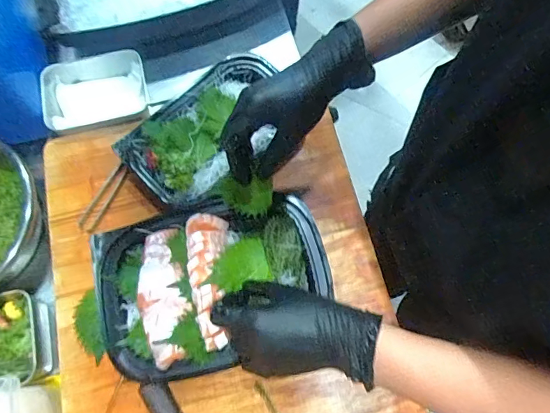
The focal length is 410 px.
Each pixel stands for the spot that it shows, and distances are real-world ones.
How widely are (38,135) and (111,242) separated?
8.57 inches

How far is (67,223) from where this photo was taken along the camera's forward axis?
507mm

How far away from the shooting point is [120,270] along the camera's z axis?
1.544 feet

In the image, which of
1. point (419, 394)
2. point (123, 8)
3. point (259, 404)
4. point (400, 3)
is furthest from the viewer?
point (123, 8)

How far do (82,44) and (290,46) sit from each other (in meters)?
0.316

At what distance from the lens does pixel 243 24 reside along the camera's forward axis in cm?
64.8

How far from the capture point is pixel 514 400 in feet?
0.974

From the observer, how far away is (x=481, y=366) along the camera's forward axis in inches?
12.55

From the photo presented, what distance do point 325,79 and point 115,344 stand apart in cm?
34.7

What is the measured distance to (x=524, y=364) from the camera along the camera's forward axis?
31.2cm

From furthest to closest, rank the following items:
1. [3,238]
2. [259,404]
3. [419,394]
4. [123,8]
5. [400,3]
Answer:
1. [123,8]
2. [3,238]
3. [259,404]
4. [400,3]
5. [419,394]

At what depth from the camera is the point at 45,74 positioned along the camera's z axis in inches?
21.64

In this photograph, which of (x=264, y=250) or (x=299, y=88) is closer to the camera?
(x=299, y=88)

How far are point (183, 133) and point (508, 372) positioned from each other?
0.417 m

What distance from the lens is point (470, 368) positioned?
321 mm

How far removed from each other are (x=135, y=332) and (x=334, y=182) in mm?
292

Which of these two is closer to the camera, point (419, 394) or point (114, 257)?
point (419, 394)

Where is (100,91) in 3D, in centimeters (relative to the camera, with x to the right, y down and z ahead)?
(-25.4, -16.8, 60.2)

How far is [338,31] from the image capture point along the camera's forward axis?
0.384 meters

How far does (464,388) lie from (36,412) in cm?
40.4

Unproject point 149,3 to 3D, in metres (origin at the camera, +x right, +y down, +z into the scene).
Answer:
(-0.205, -0.332, 0.677)

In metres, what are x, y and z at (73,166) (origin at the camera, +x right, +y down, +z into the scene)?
(-0.256, -0.051, 0.526)

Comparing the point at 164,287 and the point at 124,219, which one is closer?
the point at 164,287
